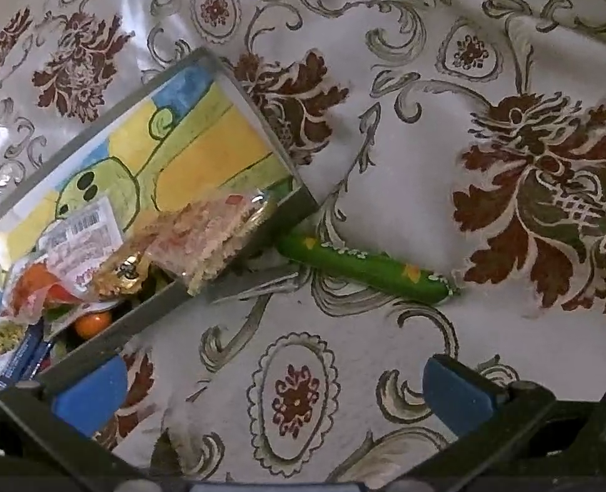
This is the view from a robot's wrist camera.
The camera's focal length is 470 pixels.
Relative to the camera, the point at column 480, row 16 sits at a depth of 31.4cm.
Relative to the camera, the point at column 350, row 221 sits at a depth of 30.8cm.
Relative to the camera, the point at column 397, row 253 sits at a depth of 27.7cm.
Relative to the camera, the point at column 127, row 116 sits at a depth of 49.0cm.
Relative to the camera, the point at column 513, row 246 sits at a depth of 22.2cm.
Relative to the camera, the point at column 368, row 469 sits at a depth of 20.2cm.
